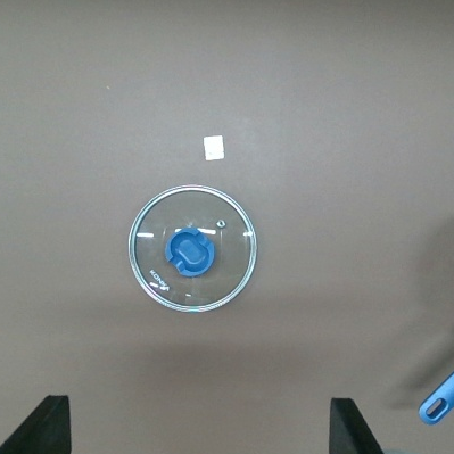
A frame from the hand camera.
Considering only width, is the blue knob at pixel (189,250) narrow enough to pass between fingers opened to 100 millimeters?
yep
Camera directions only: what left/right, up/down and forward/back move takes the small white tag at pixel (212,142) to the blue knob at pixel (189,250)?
left: 27 millimeters; down: 143 millimeters; back: 39 millimeters
